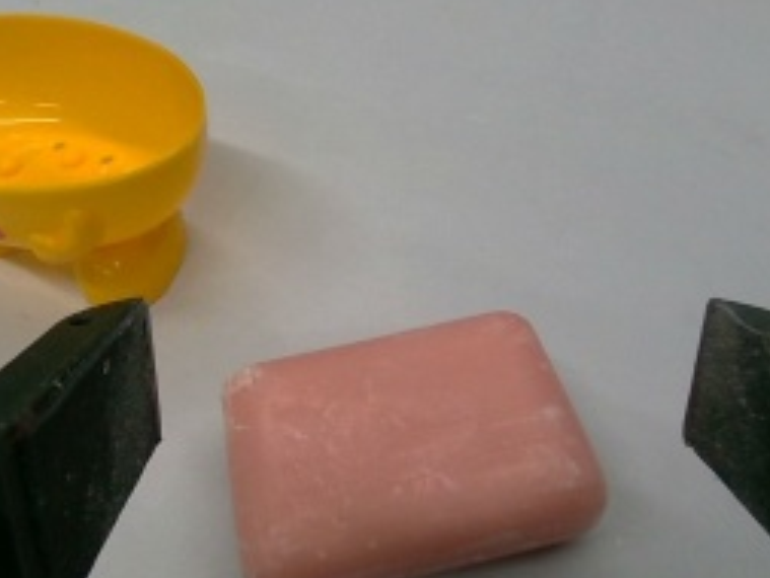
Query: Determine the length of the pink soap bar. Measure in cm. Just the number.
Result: 7.5
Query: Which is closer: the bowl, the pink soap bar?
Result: pink soap bar
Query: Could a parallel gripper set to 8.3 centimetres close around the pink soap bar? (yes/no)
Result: Yes.
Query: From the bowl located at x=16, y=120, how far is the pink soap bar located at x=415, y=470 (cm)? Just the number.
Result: 18.0
